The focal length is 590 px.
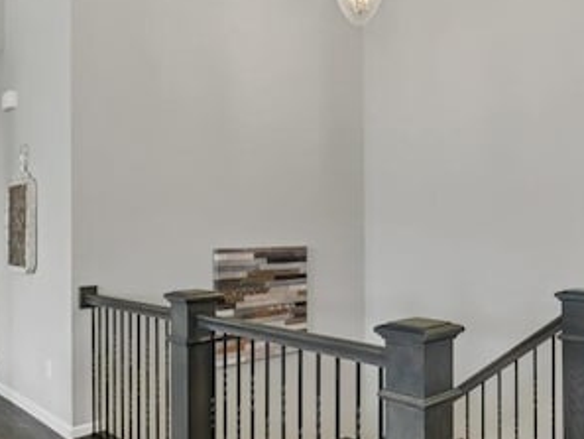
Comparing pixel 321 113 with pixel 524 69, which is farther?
pixel 321 113

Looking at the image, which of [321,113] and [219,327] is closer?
[219,327]

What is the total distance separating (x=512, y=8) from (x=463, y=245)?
1920 millimetres

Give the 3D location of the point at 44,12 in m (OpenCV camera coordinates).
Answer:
(-1.67, -1.41, 4.35)

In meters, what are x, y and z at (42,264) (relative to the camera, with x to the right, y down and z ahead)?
(-1.69, 0.32, 4.33)

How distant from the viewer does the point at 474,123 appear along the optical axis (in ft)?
15.7

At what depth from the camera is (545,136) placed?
4.26 m

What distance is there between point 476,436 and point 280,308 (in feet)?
6.43

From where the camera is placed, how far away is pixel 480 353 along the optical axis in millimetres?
4724

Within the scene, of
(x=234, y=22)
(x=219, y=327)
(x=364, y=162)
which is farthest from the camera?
(x=364, y=162)

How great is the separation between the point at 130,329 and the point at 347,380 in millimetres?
2385

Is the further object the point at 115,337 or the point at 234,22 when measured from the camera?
the point at 234,22

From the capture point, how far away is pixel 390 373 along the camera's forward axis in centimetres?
199

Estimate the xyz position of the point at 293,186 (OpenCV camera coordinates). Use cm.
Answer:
(4, -29, 521)

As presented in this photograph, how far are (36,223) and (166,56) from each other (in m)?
1.49

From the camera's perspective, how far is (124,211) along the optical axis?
13.7 feet

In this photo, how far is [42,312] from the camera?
14.2 feet

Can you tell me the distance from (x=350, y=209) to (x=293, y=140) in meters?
0.93

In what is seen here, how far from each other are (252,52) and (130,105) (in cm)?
121

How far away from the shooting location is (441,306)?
505cm

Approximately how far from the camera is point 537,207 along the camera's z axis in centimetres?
432

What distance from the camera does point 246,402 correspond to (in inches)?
193

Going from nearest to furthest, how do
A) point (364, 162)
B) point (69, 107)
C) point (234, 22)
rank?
point (69, 107) < point (234, 22) < point (364, 162)
